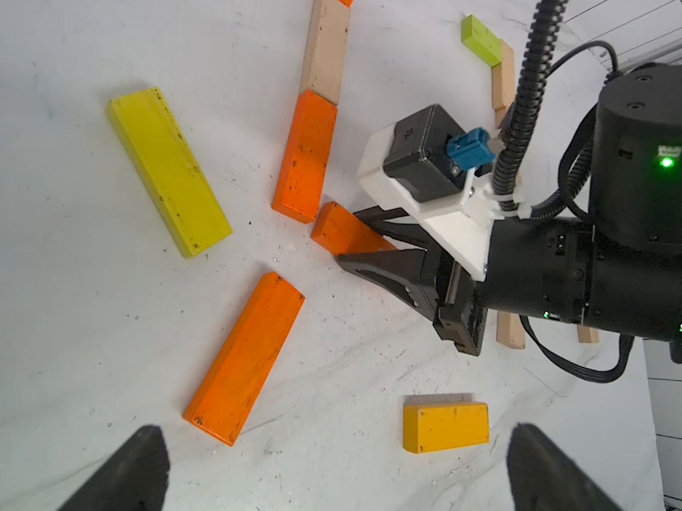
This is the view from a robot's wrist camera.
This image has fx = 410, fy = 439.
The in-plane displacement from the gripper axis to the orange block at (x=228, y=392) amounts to 53mm to the left and 96mm down.
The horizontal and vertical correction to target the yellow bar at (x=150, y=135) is 95mm to the left and 21mm up.
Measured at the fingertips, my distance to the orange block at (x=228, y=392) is 145mm.
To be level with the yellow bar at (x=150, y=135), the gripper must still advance 153mm.
